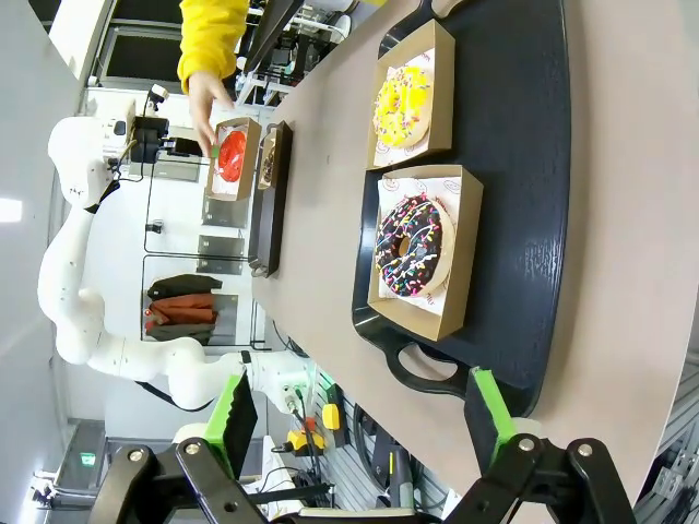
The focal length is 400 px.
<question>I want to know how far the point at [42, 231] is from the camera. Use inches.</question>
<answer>117.2 in</answer>
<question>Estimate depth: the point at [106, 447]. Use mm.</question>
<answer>3631 mm</answer>
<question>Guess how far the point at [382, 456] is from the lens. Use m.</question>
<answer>0.710 m</answer>
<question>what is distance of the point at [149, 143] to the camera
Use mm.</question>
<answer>617 mm</answer>
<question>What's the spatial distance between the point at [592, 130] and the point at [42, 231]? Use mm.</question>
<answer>4183 mm</answer>
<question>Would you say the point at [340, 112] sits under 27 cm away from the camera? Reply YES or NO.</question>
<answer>NO</answer>
